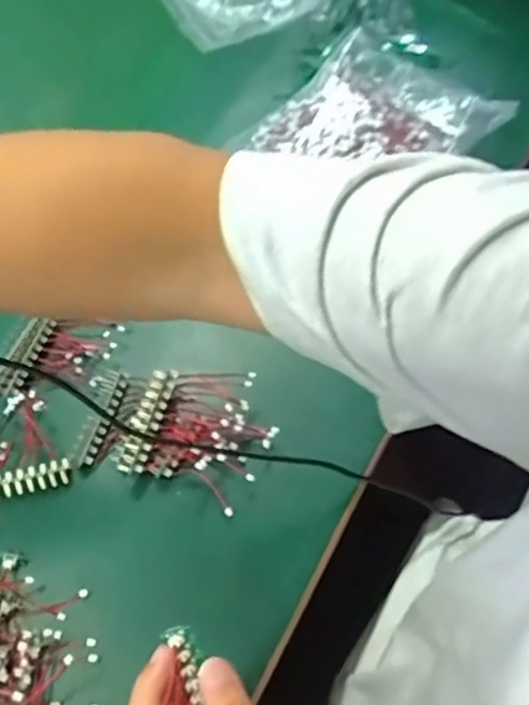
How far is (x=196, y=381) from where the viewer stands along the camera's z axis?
1.521ft

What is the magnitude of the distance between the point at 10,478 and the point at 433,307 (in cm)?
30.1

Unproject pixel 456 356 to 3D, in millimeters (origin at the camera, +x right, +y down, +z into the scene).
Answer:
(70, 2, 264)

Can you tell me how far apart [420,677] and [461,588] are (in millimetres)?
103

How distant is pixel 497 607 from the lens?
35.2 centimetres

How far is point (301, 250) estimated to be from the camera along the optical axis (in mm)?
271

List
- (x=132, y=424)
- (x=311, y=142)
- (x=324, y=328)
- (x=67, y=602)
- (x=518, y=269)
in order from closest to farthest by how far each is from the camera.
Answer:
1. (x=518, y=269)
2. (x=324, y=328)
3. (x=67, y=602)
4. (x=132, y=424)
5. (x=311, y=142)

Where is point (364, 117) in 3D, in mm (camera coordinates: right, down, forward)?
(74, -177, 569)

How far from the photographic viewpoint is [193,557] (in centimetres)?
42.9

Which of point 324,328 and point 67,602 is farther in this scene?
point 67,602

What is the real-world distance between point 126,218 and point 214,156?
0.05 m

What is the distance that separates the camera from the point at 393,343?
0.27 metres

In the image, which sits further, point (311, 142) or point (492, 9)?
point (492, 9)

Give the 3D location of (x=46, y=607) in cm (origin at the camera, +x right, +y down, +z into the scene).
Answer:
(-13.3, 15.5, 39.9)

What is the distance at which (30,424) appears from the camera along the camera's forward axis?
17.74 inches

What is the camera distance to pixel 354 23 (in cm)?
71.8

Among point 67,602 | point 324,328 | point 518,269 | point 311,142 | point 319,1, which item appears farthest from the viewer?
point 319,1

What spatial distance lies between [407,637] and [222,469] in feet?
0.61

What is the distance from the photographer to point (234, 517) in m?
0.44

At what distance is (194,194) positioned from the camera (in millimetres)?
280

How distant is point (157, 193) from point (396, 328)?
0.10 m

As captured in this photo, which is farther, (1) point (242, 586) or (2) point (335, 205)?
(1) point (242, 586)

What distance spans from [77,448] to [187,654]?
17.9 cm
